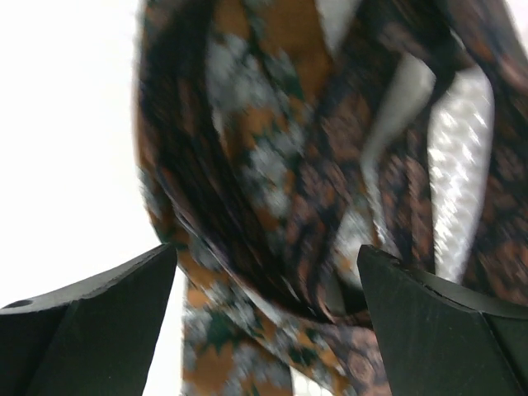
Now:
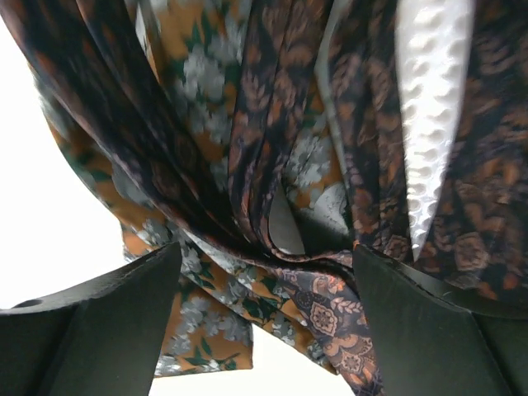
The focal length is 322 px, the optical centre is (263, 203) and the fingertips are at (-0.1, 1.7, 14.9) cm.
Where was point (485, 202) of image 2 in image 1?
[506, 275]
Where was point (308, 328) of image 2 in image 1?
[343, 374]
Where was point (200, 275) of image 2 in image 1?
[252, 326]
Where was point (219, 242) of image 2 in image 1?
[270, 299]
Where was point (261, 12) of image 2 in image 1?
[320, 121]
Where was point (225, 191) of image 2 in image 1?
[278, 255]
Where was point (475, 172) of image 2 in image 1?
[496, 249]
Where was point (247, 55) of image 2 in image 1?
[307, 152]
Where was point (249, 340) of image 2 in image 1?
[291, 386]
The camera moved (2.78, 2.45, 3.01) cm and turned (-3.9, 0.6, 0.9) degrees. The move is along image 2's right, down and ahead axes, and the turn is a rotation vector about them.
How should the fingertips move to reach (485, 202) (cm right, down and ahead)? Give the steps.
Same point in image 1: (506, 275)
Lens distortion: small
With the camera's turn undone = (506, 275) rotated by (3.9, -0.6, -0.9) degrees = (499, 248)
Parallax in y = 248 − 202 = 46 px
Pixels from centre = 248 − 203 = 45 px
Depth = (focal length × move down − pixels from centre × move ahead) / parallax = (322 × 2.45 − 45 × 3.01) / 46 = (788.9 − 135.45) / 46 = 653.45 / 46 = 14.2 cm
Right of the camera ≈ 10.0 cm
Down from the camera ≈ -0.1 cm
Offset = (right, down, depth) − fingertips = (10.0, -0.1, 14.2) − (-0.1, 1.7, 14.9) = (10.1, -1.8, -0.7) cm
Between the fingers? no
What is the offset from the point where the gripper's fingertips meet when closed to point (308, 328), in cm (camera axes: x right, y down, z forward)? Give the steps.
Same point in image 1: (343, 374)
Lens distortion: small
With the camera's turn undone = (343, 374) rotated by (3.9, -0.6, -0.9) degrees = (339, 345)
Parallax in x = 339 − 308 = 31 px
Pixels from centre = 339 − 263 = 76 px
Depth = (focal length × move right − pixels from centre × move ahead) / parallax = (322 × 2.78 − 76 × 3.01) / 31 = (895.16 − 228.76) / 31 = 666.4 / 31 = 21.5 cm
Right of the camera = (x − centre x) × depth / focal length = (308 − 263) × 21.5 / 322 = 3.0 cm
Down from the camera = (y − centre y) × depth / focal length = (328 − 203) × 21.5 / 322 = 8.3 cm
Offset = (right, down, depth) − fingertips = (3.0, 8.3, 21.5) − (-0.1, 1.7, 14.9) = (3.1, 6.6, 6.6) cm
Between the fingers? no
